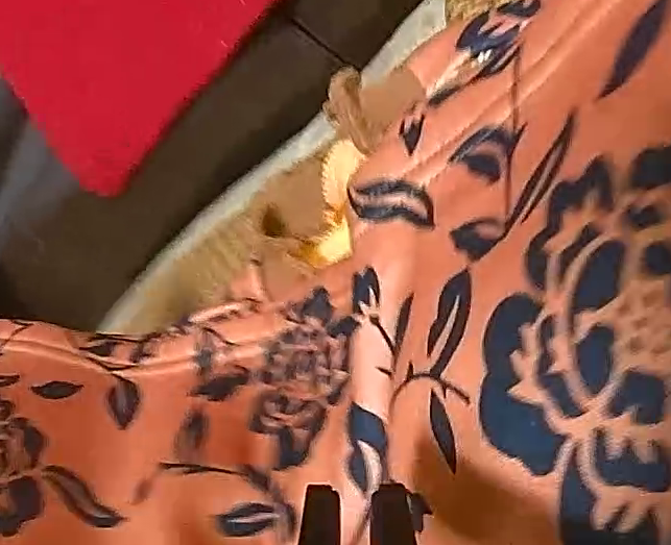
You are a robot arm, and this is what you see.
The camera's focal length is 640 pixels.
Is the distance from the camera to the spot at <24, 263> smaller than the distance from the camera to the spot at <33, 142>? no
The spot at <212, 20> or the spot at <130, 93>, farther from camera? the spot at <130, 93>
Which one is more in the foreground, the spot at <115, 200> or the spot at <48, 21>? the spot at <48, 21>
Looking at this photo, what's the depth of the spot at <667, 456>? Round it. about 0.08 m
